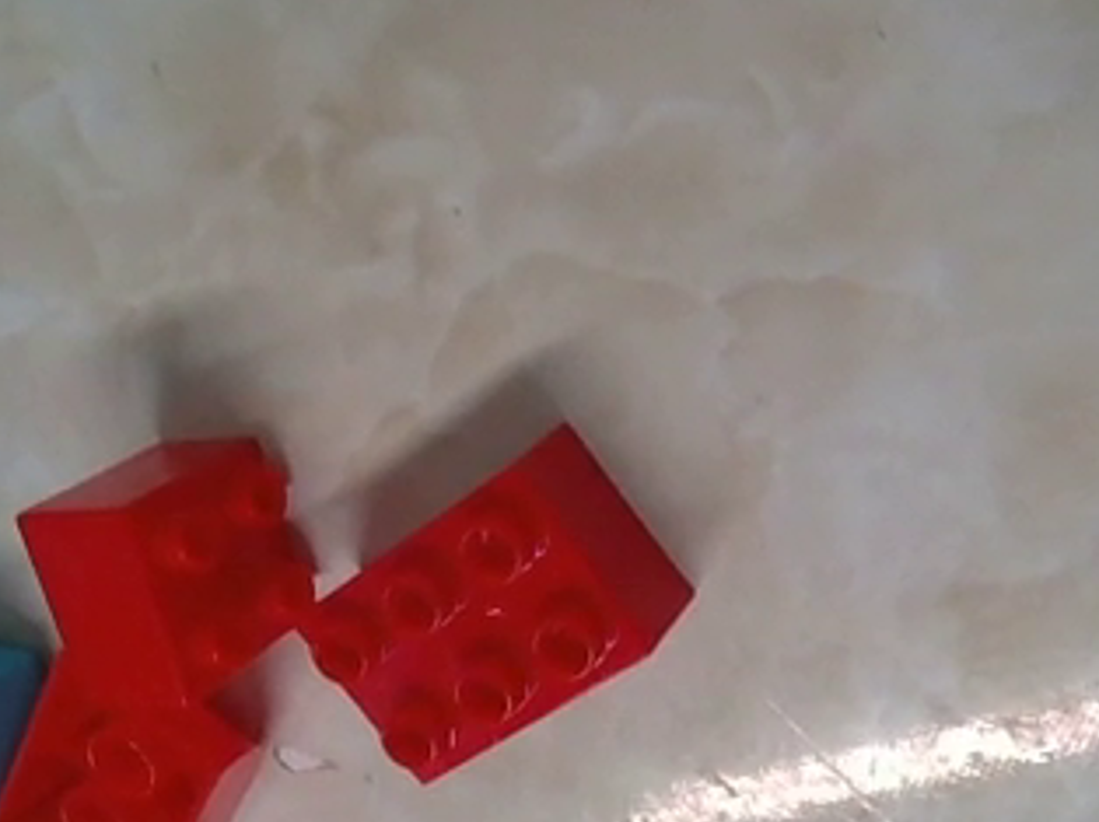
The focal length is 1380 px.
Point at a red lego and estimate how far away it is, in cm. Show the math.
Position in the image: (533, 589)
Edge pixels: (368, 712), (634, 518)
Size in the image = sqrt((634 - 368)**2 + (712 - 518)**2) = 329 px
True size ~ 4.9 cm
Depth = focal length * true size / size in the image = 1380 * 4.9 / 329 = 20.6 cm
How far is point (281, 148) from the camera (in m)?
0.193
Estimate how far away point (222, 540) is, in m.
0.200
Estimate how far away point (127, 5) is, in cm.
19.1
